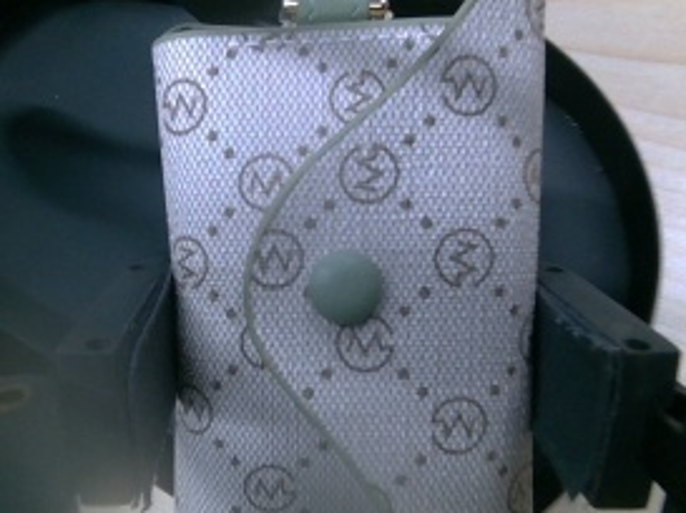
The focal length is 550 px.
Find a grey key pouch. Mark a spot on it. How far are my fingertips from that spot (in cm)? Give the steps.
Where the fingertips would meet: pixel (333, 287), depth ≈ 11.2 cm
Grey key pouch: pixel (350, 267), depth ≈ 7.8 cm
Forward = object depth − fingertip depth = 7.8 − 11.2 = -3.4 cm
Right of the fingertips ≈ 0.0 cm
Down from the fingertips ≈ -0.5 cm
Total distance = √(forward² + right² + down²) = √((-3.4)² + 0.0² + (-0.5)²) = 3.4 cm
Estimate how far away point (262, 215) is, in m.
0.080
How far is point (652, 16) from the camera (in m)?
0.144
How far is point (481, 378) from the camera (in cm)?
8.0
